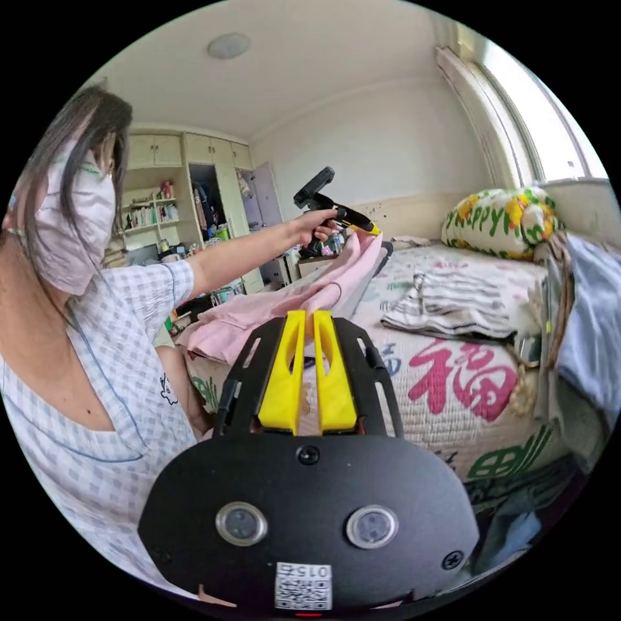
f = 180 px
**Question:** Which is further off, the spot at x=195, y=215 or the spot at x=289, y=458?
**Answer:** The spot at x=195, y=215

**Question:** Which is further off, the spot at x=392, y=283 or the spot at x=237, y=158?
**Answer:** The spot at x=237, y=158

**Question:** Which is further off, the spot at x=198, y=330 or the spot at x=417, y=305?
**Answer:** The spot at x=198, y=330

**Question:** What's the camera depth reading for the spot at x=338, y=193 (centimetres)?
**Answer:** 239.3 cm

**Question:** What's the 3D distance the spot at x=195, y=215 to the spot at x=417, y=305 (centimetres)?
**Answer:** 282.6 cm

